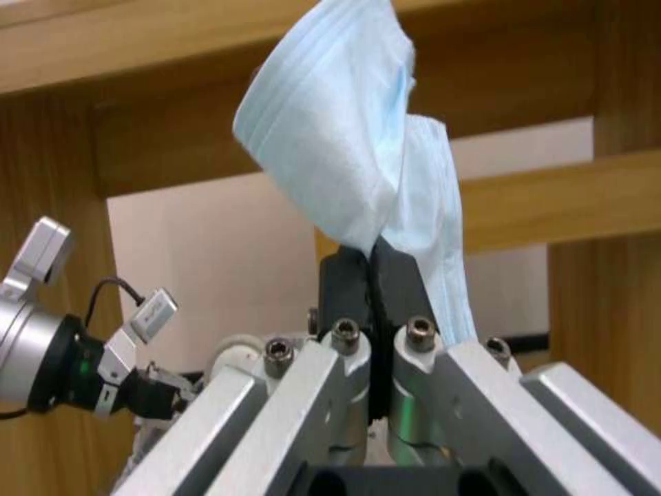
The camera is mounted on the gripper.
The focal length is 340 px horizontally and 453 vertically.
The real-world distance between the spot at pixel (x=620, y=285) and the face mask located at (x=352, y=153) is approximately 74 cm.
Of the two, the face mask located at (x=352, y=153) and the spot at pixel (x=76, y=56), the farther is the spot at pixel (x=76, y=56).
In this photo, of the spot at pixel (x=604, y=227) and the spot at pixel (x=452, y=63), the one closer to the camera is the spot at pixel (x=604, y=227).
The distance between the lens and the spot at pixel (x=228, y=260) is 124 cm.
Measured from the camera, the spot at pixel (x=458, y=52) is 80 cm away.
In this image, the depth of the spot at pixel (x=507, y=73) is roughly 80 cm.
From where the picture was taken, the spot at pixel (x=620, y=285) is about 63 cm away.
